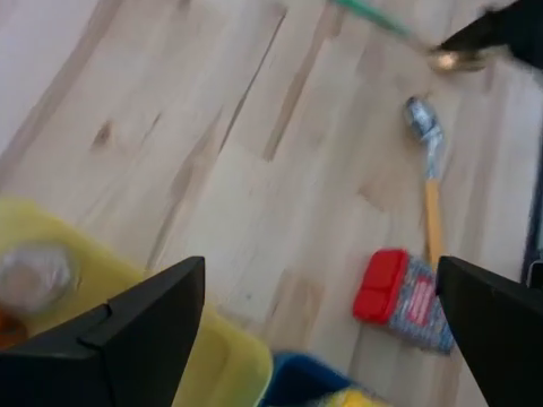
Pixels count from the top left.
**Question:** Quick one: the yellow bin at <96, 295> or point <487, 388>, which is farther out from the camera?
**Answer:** the yellow bin at <96, 295>

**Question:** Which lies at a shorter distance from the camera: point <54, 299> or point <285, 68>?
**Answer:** point <54, 299>

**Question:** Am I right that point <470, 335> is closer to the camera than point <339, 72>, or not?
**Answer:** yes

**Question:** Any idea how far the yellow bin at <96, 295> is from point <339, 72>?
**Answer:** 0.294 m

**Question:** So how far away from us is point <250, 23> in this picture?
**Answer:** 0.343 m

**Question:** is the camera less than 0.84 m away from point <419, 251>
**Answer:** yes

